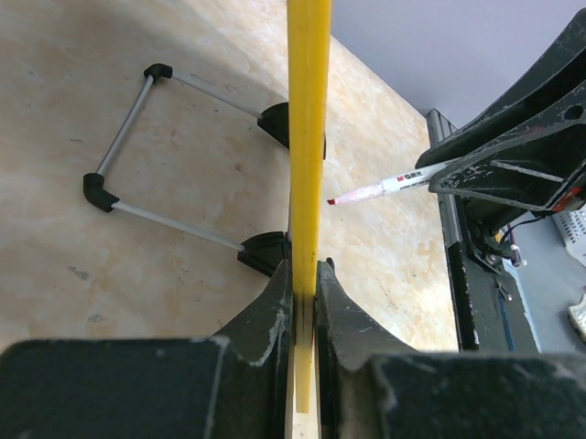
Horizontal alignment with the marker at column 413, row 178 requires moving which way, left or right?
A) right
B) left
A)
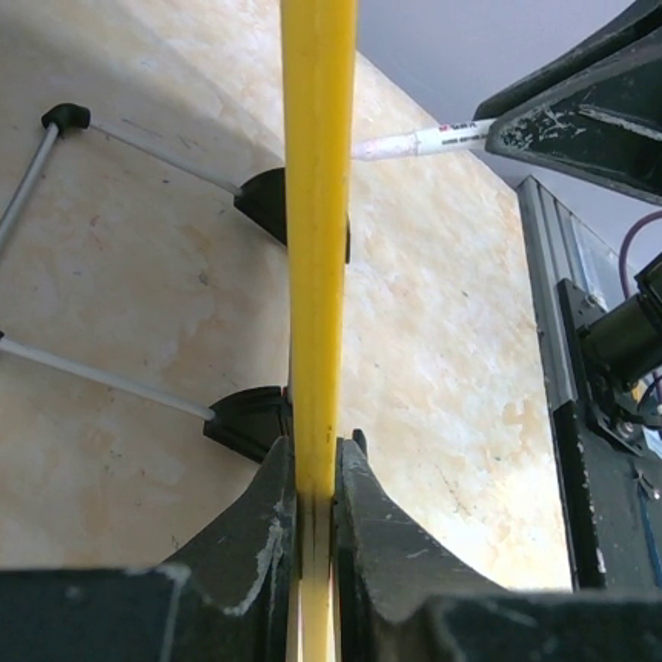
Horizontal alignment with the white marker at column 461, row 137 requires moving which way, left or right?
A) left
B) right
B)
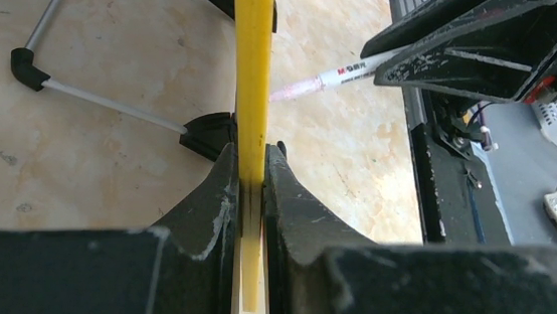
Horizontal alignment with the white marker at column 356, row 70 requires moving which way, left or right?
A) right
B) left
A)
